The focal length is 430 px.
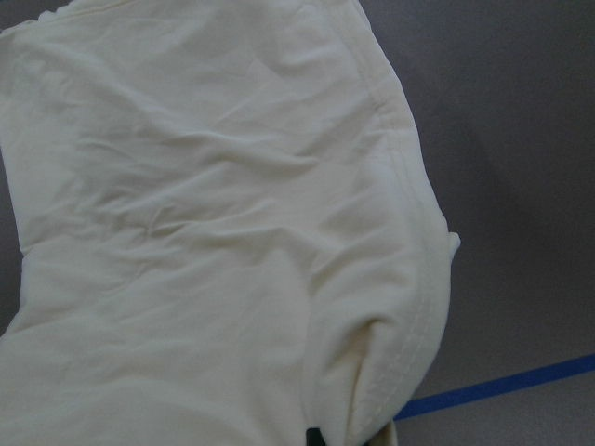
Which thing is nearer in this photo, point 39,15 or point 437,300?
point 437,300

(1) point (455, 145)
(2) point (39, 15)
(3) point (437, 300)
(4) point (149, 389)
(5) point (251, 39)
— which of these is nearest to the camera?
(3) point (437, 300)

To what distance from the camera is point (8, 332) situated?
315 mm

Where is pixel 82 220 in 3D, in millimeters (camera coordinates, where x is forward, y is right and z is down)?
(319, -160, -1)

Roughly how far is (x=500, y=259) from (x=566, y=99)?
0.395 ft

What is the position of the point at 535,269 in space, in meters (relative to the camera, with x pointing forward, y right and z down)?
(0.289, 0.159, 0.033)

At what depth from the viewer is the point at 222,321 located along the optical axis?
0.286m

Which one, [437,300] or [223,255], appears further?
[223,255]

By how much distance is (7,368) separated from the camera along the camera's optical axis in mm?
302

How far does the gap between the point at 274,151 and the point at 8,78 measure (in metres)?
0.227

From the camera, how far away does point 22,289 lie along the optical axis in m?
0.319

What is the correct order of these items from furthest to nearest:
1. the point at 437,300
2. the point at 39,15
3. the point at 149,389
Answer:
the point at 39,15 > the point at 149,389 > the point at 437,300

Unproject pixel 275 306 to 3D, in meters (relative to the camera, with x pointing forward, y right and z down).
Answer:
(0.277, -0.015, 0.055)

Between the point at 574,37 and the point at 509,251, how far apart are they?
0.158 m

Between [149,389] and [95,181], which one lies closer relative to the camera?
[149,389]

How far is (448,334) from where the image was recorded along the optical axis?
291 millimetres

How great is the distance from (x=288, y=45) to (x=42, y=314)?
264 mm

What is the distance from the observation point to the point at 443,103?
30.6 cm

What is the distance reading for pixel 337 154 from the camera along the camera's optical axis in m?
0.303

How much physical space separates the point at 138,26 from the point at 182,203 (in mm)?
147

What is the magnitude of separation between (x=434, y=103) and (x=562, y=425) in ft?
0.754

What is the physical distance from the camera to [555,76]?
299mm

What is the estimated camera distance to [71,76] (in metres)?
0.335
